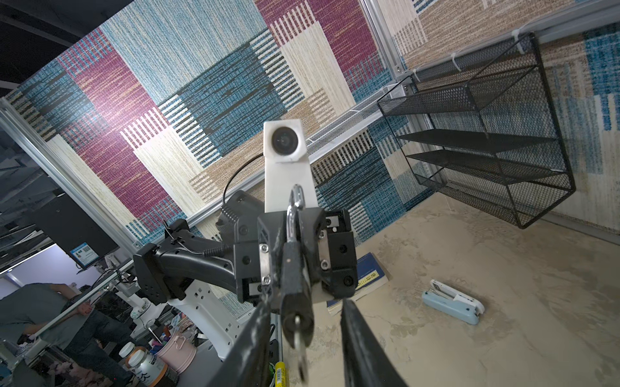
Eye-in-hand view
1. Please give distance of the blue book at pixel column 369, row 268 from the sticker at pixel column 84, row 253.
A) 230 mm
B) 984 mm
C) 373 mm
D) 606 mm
B)
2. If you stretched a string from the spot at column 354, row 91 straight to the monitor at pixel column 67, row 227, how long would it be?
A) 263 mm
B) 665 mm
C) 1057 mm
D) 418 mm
C)
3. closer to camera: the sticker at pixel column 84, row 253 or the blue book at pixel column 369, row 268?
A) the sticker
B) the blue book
B)
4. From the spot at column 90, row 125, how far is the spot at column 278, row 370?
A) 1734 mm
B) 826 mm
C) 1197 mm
B)
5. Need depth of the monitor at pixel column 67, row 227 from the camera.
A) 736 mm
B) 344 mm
A)
